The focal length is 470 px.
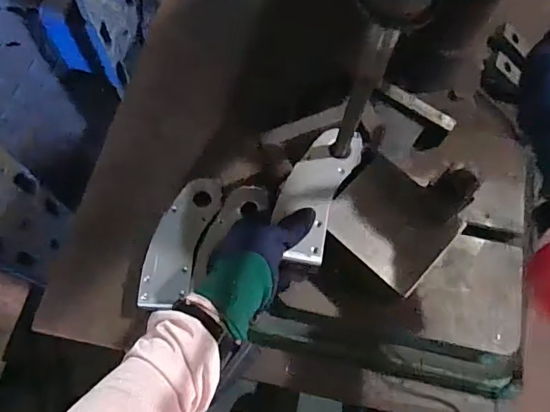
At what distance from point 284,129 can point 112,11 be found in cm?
53.3

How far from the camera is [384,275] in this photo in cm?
50.0

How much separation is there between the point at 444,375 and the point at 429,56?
423 mm

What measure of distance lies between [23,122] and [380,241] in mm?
731

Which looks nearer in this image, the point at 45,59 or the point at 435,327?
the point at 435,327

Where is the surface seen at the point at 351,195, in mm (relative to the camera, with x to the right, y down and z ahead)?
(86, -12, 523)

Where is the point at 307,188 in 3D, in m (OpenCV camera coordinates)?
(0.037, -0.019, 0.532)

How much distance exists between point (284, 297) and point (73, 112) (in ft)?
2.409

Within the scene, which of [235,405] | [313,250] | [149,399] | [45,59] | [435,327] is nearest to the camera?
[149,399]

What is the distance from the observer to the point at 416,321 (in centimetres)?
56.7

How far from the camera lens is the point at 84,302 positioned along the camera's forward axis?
2.024ft

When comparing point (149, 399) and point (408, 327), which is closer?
point (149, 399)

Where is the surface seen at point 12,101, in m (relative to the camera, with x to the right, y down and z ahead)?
(-0.472, -0.188, 0.844)

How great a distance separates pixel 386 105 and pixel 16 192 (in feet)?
1.948

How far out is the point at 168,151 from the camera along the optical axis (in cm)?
66.2

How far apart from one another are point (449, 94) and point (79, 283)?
1.849ft

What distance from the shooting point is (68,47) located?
36.22 inches

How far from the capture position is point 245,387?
1.256 m

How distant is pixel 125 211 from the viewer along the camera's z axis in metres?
0.634

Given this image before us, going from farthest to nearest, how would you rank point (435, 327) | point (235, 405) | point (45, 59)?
1. point (235, 405)
2. point (45, 59)
3. point (435, 327)

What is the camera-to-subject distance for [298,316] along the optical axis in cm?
57.7

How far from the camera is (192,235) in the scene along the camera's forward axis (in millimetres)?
601

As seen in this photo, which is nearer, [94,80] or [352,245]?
[352,245]
